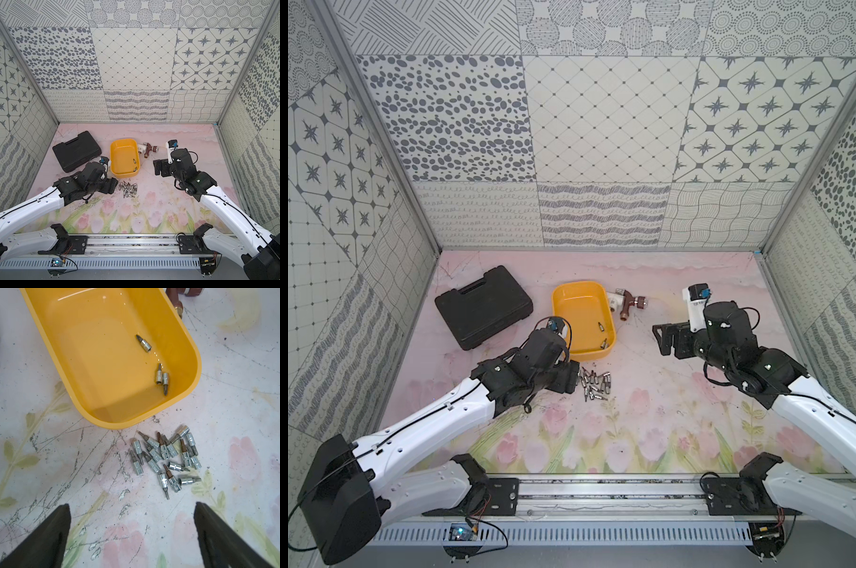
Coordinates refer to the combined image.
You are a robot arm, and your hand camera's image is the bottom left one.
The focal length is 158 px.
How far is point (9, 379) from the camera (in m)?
0.222
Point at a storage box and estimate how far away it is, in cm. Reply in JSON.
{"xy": [198, 360], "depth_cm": 19.3}
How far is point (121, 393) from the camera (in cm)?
23.9
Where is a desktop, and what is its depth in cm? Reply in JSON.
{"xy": [262, 424], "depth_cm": 26.7}
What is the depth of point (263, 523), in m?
0.234
